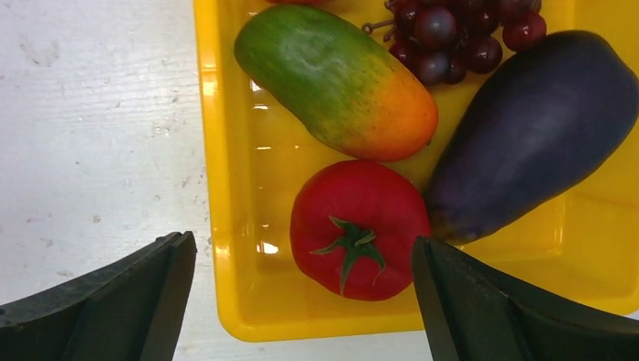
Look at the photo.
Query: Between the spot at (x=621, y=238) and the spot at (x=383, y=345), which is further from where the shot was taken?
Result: spot at (x=383, y=345)
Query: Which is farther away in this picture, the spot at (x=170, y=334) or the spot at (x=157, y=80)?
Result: spot at (x=157, y=80)
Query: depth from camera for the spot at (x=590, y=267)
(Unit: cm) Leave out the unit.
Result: 25.7
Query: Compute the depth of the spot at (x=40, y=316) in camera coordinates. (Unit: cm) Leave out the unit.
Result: 6.6
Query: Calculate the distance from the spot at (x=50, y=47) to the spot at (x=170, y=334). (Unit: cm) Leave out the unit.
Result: 22.0
